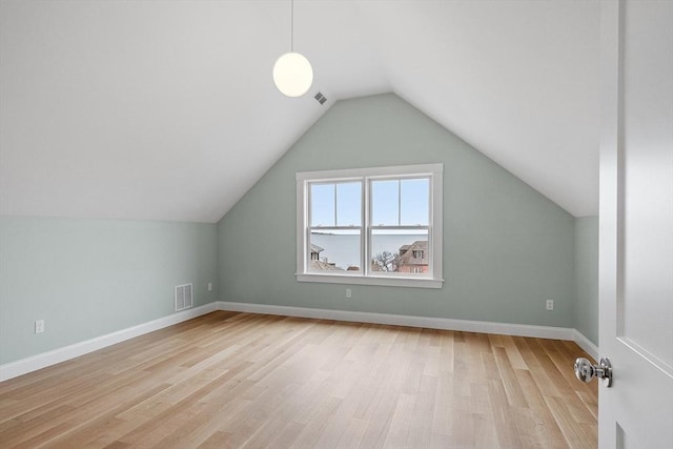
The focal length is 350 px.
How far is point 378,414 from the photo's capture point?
2428mm

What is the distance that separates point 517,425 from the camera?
230 centimetres

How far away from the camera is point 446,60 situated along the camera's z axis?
279 centimetres

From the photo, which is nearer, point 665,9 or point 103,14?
point 665,9

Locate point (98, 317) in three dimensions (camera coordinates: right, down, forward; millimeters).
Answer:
(-2595, 1008, 3809)

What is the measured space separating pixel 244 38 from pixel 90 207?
7.59 feet

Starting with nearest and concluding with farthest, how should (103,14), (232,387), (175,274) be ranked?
(103,14)
(232,387)
(175,274)

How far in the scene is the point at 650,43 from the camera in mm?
675

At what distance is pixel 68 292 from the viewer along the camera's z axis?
351cm

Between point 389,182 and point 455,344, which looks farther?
point 389,182

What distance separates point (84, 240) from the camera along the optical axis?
3672mm

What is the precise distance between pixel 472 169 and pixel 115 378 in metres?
4.38

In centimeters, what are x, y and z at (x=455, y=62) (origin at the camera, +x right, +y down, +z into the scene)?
(92, -125, 270)

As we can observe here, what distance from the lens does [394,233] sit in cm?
482

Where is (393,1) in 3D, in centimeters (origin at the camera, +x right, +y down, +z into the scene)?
(40, -157, 247)

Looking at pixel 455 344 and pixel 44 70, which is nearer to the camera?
pixel 44 70

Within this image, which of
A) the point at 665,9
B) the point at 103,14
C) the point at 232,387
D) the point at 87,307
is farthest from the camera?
the point at 87,307

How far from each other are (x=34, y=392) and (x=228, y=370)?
1457mm

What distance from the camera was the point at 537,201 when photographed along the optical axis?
417 cm

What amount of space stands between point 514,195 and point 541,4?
2.98 metres

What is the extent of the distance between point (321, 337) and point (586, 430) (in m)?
2.63

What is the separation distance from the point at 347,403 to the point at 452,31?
8.93 ft

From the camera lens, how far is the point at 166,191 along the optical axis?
13.9 feet
